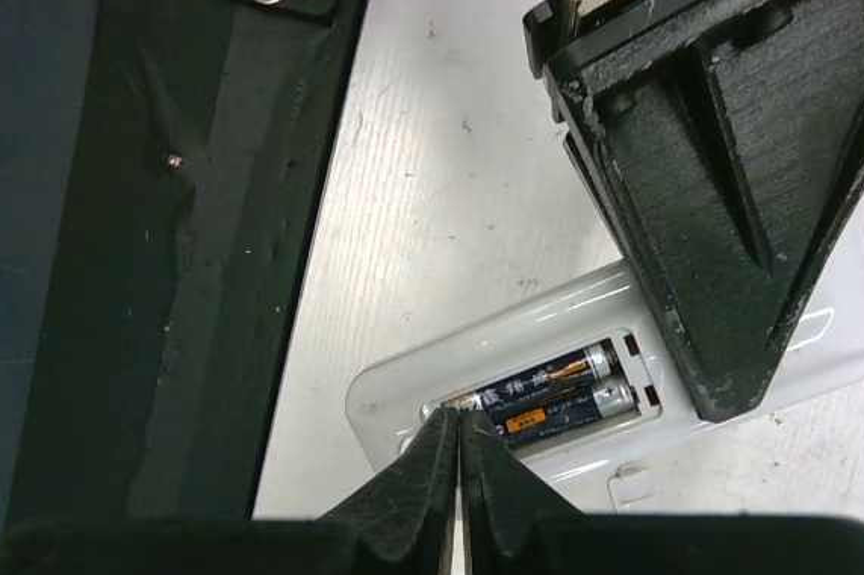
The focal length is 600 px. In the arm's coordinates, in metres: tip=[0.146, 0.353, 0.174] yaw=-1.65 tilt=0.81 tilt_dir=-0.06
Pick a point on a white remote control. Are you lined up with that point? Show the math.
White remote control: pixel (444, 374)
Going straight down, the gripper lands at: (466, 364)
Error right in the image ≈ -0.004 m
Error up in the image ≈ 0.012 m
Image right, in the arm's axes = (cos(yaw), sin(yaw)) = (cos(-1.65), sin(-1.65)) = (-0.079, -0.997)
Image up, in the arm's axes = (-sin(yaw), cos(yaw)) = (0.997, -0.079)
Move = error right * image right + error up * image up = -0.004 * (-0.079, -0.997) + 0.012 * (0.997, -0.079) = (0.012, 0.003) m
Target = tip + move = (0.146, 0.353) + (0.012, 0.003) = (0.158, 0.356) m
Distance to move = sqrt(0.012^2 + 0.003^2) = 0.012 m
Lined up (within 0.02 m)? 0.012 < 0.02, so yes
